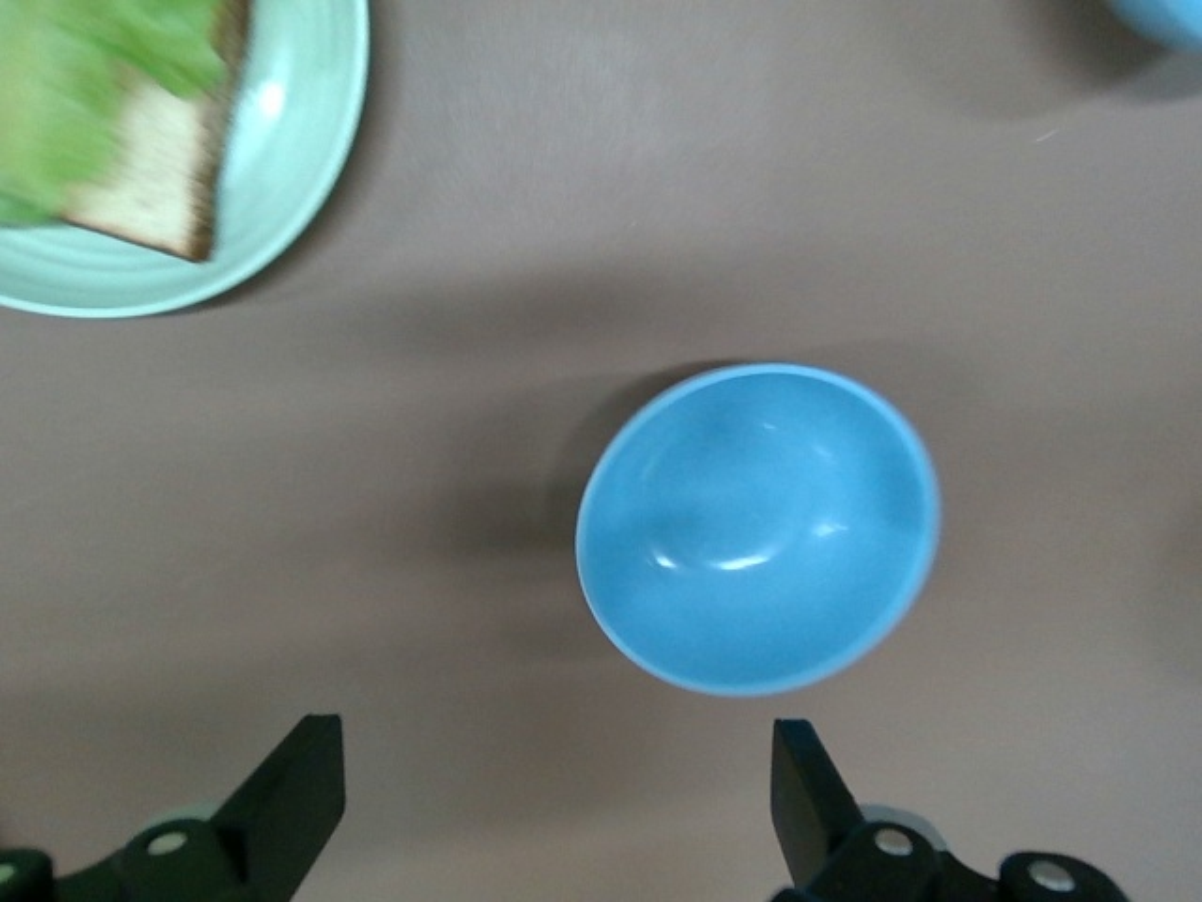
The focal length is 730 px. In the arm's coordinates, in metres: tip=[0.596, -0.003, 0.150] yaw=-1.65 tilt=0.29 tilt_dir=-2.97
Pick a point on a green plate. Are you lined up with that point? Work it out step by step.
Green plate: pixel (303, 93)
Spot straight below the gripper: (554, 477)
Offset right in the image ≈ -0.078 m
Offset up in the image ≈ 0.147 m
Image right, in the arm's axes = (cos(yaw), sin(yaw)) = (cos(-1.65), sin(-1.65)) = (-0.079, -0.997)
Image up, in the arm's axes = (-sin(yaw), cos(yaw)) = (0.997, -0.079)
Move = offset right × image right + offset up × image up = -0.078 × (-0.079, -0.997) + 0.147 × (0.997, -0.079) = (0.153, 0.066) m
Goal = tip + move = (0.596, -0.003) + (0.153, 0.066) = (0.749, 0.063) m
Distance to move = √(0.153² + 0.066²) = 0.167 m
Lined up (within 0.02 m)? 0.167 ≥ 0.02, so no
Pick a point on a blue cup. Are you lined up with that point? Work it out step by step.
Blue cup: pixel (757, 525)
Spot straight below the gripper: (554, 477)
Offset right in the image ≈ 0.086 m
Offset up in the image ≈ -0.022 m
Image right, in the arm's axes = (cos(yaw), sin(yaw)) = (cos(-1.65), sin(-1.65)) = (-0.079, -0.997)
Image up, in the arm's axes = (-sin(yaw), cos(yaw)) = (0.997, -0.079)
Move = offset right × image right + offset up × image up = 0.086 × (-0.079, -0.997) + (-0.022) × (0.997, -0.079) = (-0.029, -0.084) m
Goal = tip + move = (0.596, -0.003) + (-0.029, -0.084) = (0.567, -0.087) m
Distance to move = √((-0.029)² + (-0.084)²) = 0.089 m
Lined up (within 0.02 m)? 0.089 ≥ 0.02, so no
